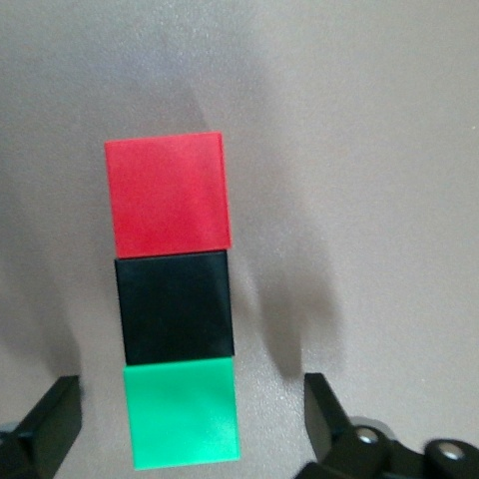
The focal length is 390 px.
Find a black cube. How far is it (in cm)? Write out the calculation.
Position in the image: (174, 308)
Endpoints: (121, 313), (229, 304)
Size in pixels = sqrt((229 - 121)^2 + (313 - 304)^2) = 108 px
True size: about 3.2 cm
Distance from the camera = focal length * true size / size in pixels = 390 * 3.2 / 108 = 11.6 cm
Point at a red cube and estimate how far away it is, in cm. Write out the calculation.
Position in the image: (168, 195)
Endpoints: (163, 136), (173, 254)
Size in pixels = sqrt((173 - 163)^2 + (254 - 136)^2) = 118 px
True size: about 3.3 cm
Distance from the camera = focal length * true size / size in pixels = 390 * 3.3 / 118 = 10.9 cm
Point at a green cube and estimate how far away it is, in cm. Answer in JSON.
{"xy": [184, 411], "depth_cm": 12.0}
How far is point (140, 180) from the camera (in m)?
0.11
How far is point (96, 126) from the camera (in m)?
0.14
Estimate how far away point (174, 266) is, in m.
0.11
